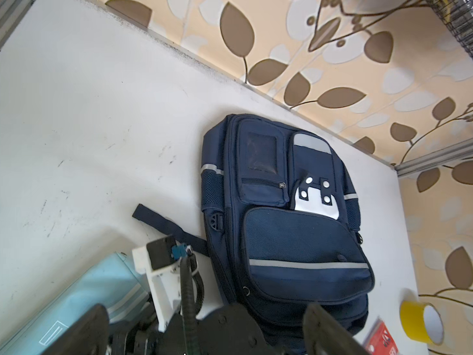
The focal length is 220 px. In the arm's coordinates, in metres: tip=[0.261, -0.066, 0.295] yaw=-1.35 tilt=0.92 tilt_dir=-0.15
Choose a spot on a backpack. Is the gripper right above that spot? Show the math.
Backpack: pixel (279, 198)
Spot straight below the gripper: (126, 292)
Error right in the picture ≈ 0.266 m
Error up in the picture ≈ 0.161 m
Picture right, in the arm's axes = (cos(yaw), sin(yaw)) = (cos(-1.35), sin(-1.35)) = (0.219, -0.976)
Picture up, in the arm's axes = (-sin(yaw), cos(yaw)) = (0.976, 0.219)
Move = error right × picture right + error up × picture up = 0.266 × (0.219, -0.976) + 0.161 × (0.976, 0.219) = (0.215, -0.224) m
Target = tip + move = (0.261, -0.066) + (0.215, -0.224) = (0.476, -0.290) m
Distance to move = √(0.215² + (-0.224)²) = 0.310 m
Lined up (within 0.02 m)? 0.310 ≥ 0.02, so no
